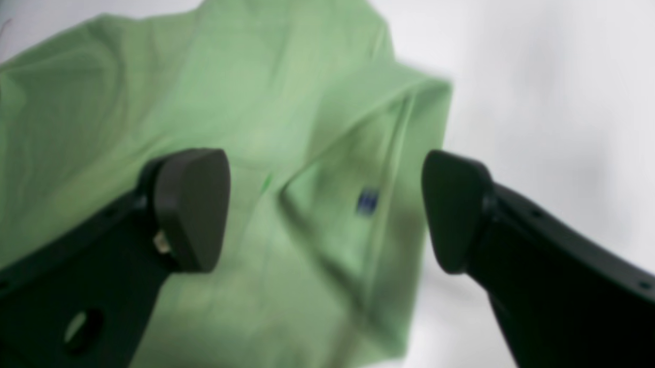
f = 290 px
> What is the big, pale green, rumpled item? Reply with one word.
Cloth
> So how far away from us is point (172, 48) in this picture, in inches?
12.7
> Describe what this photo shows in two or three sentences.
A light green piece of fabric, possibly a garment, lies folded and rumpled on a white surface, with a small dark blue patch or tag on it. Two dark gripper fingers reach in from the lower left and lower right. The picture is quite blurry.
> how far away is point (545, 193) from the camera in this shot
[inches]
6.8
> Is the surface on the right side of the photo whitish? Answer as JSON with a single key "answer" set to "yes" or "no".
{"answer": "yes"}
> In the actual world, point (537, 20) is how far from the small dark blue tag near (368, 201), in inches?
6.6
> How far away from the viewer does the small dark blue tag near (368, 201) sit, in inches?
8.1
